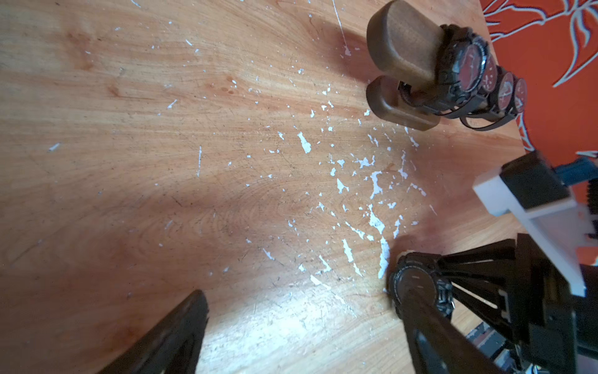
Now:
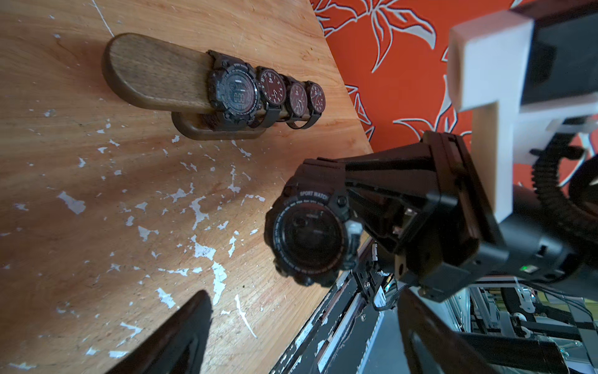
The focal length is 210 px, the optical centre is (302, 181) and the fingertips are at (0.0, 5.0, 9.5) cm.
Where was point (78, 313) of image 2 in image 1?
[298, 231]
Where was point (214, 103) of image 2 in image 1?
[444, 74]
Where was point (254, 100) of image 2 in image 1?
[476, 79]
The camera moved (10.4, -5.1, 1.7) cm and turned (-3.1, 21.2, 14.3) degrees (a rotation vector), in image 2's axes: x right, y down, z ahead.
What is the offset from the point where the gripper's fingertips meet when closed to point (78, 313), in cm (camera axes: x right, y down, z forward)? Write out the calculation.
Same point in image 1: (298, 231)
Lens distortion: small
With the camera's turn undone = (298, 231) rotated by (3.1, -21.2, -14.3) degrees = (230, 232)
Disparity in x = 230 − 78 = 152 px
Pixels from centre = 230 − 302 = -72 px
Depth = (focal length × move right − pixels from centre × move ahead) ÷ disparity = (210 × 10.4 − (-72) × 1.7) ÷ 152 = (2184 − (-122.4)) ÷ 152 = 2306.4 ÷ 152 = 15.2 cm
Right of the camera ≈ -16.3 cm
Down from the camera ≈ 9.0 cm
Offset = (right, down, depth) − fingertips = (-16.3, 9.0, 15.2) − (0.0, 5.0, 9.5) = (-16.3, 4.0, 5.7) cm
Is that point where the fingertips would close? no
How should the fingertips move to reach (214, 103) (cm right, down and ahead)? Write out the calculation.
Same point in image 1: (444, 74)
Lens distortion: small
With the camera's turn undone = (444, 74) rotated by (3.1, -21.2, -14.3) degrees = (326, 55)
Disparity in x = 326 − 214 = 112 px
Pixels from centre = 326 − 302 = 24 px
Depth = (focal length × move right − pixels from centre × move ahead) ÷ disparity = (210 × 10.4 − 24 × 1.7) ÷ 112 = (2184 − 40.8) ÷ 112 = 2143.2 ÷ 112 = 19.1 cm
Right of the camera ≈ -8.0 cm
Down from the camera ≈ -6.7 cm
Offset = (right, down, depth) − fingertips = (-8.0, -6.7, 19.1) − (0.0, 5.0, 9.5) = (-8.0, -11.7, 9.6) cm
Is that point where the fingertips would close? no
